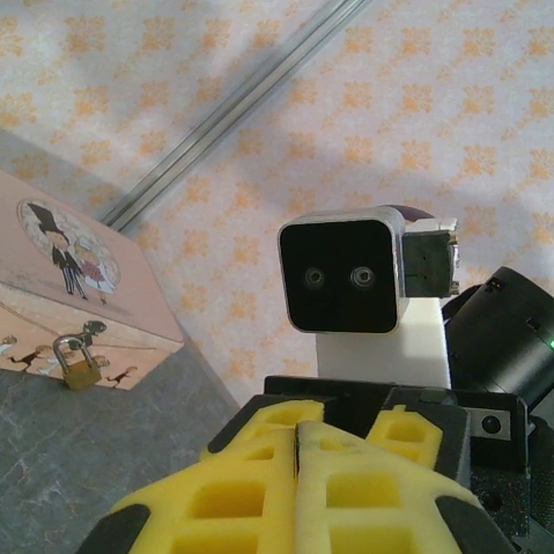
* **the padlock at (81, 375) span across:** 2.9 centimeters
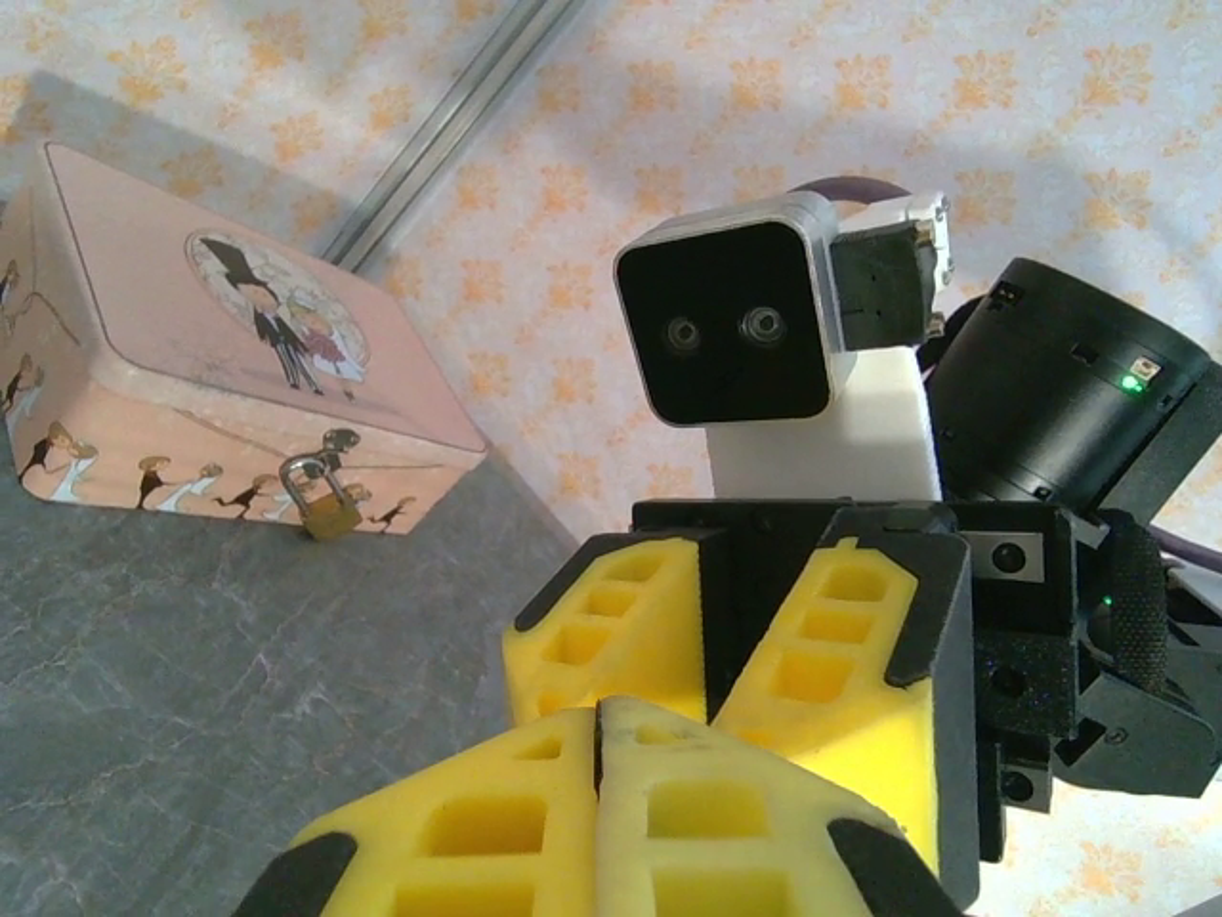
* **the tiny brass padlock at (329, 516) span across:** 2.7 centimeters
